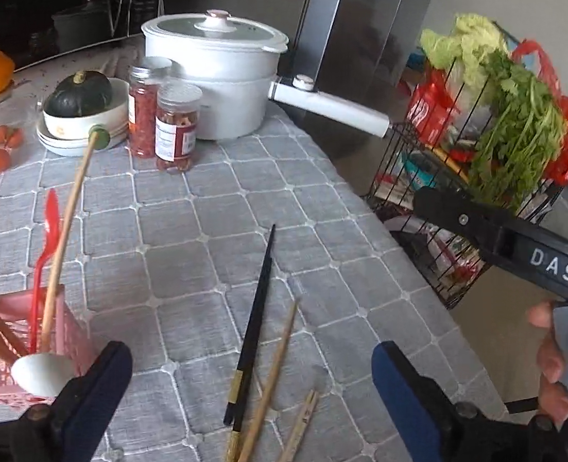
camera depth of the white spoon near (40, 373) - 98 millimetres
depth to the red spoon near (45, 254) - 157 millimetres
more distant of the grey quilted tablecloth near (315, 254) / the pink holder near (2, 347) - the grey quilted tablecloth
depth at the white pot near (212, 73) - 395 millimetres
the black chopsticks near (251, 347) range from camera - 284 millimetres
measured depth of the single bamboo chopstick near (258, 414) - 239 millimetres
